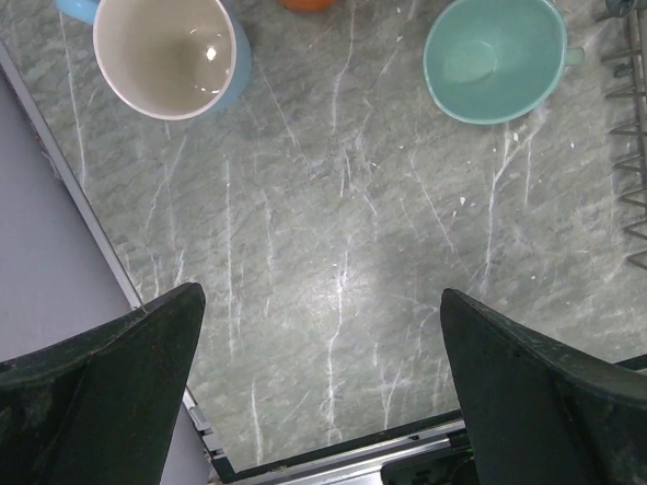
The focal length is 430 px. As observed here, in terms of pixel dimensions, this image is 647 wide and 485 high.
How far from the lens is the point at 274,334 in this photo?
16.40 inches

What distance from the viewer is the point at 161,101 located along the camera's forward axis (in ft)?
0.92

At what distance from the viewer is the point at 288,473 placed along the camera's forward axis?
0.47m

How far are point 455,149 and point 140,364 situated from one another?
0.32 metres

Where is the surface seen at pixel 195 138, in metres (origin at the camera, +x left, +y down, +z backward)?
(0.108, -0.088, -0.361)

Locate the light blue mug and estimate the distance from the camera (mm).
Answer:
(173, 46), 338 mm

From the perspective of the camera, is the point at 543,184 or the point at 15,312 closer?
the point at 15,312

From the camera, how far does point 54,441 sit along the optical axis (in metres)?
0.07

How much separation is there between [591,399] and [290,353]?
1.227 ft

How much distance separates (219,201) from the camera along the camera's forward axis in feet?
1.24

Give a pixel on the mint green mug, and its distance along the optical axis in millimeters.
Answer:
[494,53], 332 millimeters

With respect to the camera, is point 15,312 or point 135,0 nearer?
point 135,0

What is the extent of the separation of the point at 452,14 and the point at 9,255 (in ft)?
1.20

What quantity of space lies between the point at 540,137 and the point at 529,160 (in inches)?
0.80

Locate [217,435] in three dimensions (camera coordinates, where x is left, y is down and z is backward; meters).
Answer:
(0.113, 0.205, -0.454)

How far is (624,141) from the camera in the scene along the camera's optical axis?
0.35 metres

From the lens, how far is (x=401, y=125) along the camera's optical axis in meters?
0.35

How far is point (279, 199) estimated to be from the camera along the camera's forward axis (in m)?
0.38

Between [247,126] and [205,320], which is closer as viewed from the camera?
[247,126]
